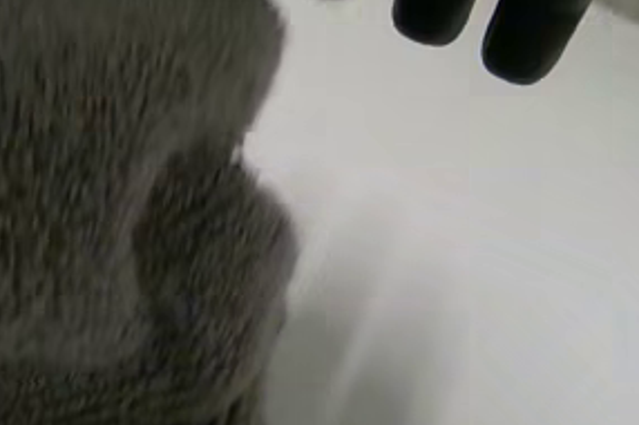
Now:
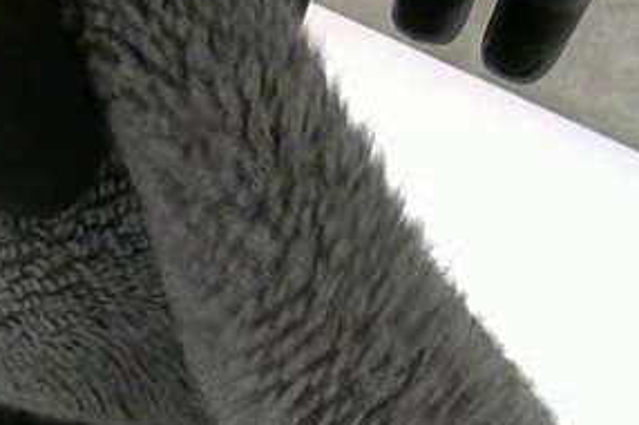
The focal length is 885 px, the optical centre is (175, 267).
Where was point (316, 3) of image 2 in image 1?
out of view
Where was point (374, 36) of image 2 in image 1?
out of view
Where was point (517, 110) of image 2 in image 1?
out of view
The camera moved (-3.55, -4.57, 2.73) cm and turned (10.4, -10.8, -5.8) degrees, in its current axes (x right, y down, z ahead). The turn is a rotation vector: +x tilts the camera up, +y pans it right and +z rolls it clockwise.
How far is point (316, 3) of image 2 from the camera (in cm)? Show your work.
Match in image 1: out of view, so can't triangulate
Depth by eye ≈ 75.8 cm
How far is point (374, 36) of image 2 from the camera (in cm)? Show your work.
Match in image 1: out of view, so can't triangulate
Depth by eye ≈ 70.2 cm
